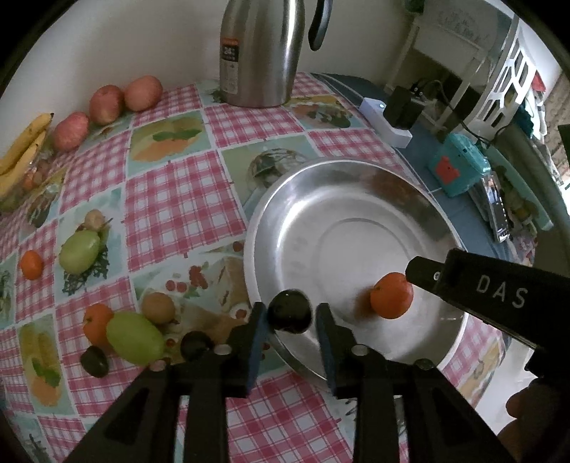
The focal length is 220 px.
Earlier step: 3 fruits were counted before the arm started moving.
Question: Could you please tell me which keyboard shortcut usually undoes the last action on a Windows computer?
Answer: Ctrl+Z

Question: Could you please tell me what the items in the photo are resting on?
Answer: A red-and-white checked tablecloth

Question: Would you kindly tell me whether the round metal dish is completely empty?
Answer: No

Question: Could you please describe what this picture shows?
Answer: A black gripper holds a small dark round item over a shiny metal dish containing an orange-red fruit, on a patterned tablecloth with other fruits and a steel jug.

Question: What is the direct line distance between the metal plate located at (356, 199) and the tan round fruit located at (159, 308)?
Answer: Best guess: 219 millimeters.

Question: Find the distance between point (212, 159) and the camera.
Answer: It's 229 millimeters away.

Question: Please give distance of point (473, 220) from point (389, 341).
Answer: 280 millimeters

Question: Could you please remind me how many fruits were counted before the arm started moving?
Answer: 3 fruits

